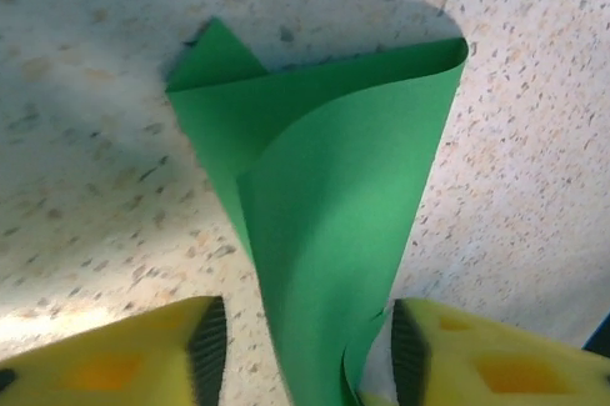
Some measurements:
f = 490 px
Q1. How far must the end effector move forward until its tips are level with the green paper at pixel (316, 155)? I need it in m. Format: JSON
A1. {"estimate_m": 0.027}

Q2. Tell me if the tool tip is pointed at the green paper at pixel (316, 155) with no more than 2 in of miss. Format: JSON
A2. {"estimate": true}

